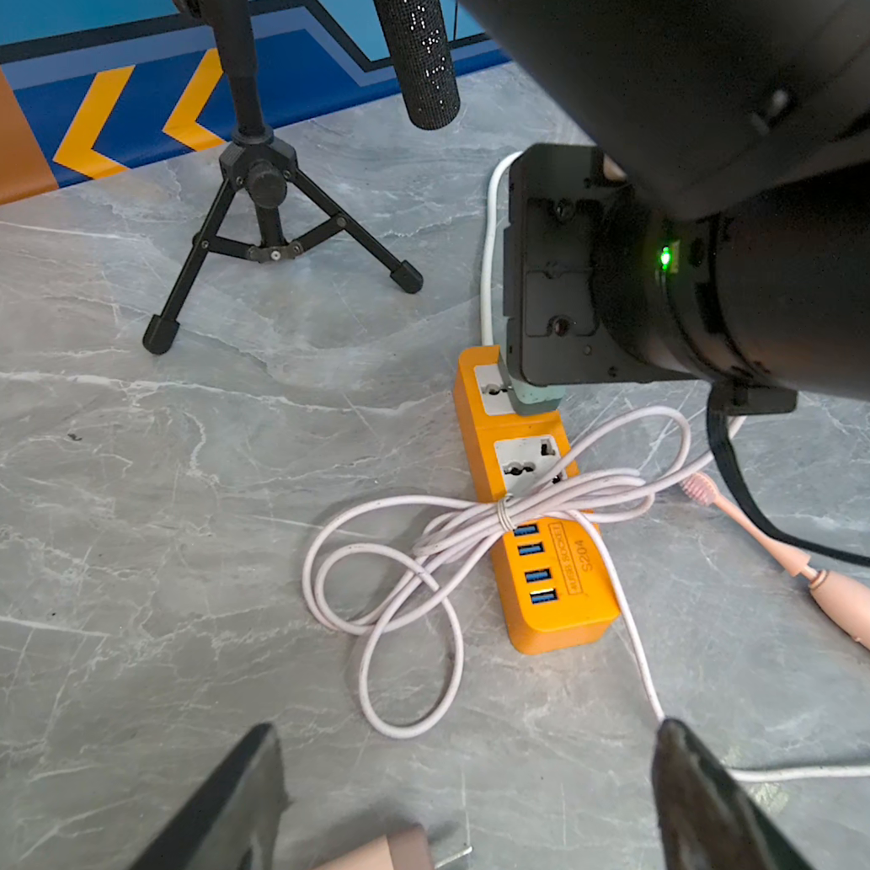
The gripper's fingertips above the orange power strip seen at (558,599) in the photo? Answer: No
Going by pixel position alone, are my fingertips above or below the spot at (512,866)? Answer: Above
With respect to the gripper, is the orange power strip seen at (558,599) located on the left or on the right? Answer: Right
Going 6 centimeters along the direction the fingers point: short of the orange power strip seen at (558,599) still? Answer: Yes
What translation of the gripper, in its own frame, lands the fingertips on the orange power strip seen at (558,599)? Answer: Right: 4.0 centimeters, down: 9.2 centimeters and forward: 13.4 centimeters
